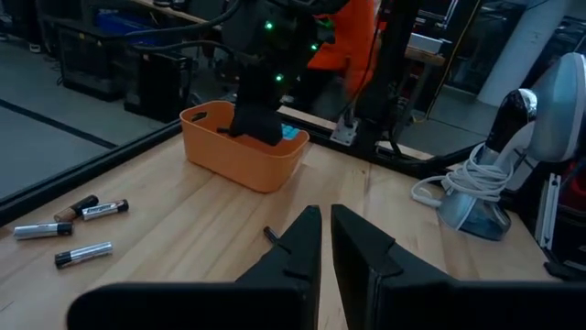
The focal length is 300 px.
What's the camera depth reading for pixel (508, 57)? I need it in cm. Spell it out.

Four hundred forty-three centimetres.

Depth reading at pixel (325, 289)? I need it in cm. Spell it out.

Thirty-five centimetres.

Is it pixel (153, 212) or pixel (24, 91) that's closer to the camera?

Pixel (153, 212).

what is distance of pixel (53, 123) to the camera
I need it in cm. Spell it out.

Two hundred four centimetres.

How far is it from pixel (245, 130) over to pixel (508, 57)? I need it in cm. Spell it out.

Five hundred forty-seven centimetres.

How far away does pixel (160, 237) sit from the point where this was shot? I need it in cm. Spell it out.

Thirty-six centimetres.

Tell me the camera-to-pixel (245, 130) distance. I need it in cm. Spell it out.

Thirty-seven centimetres.

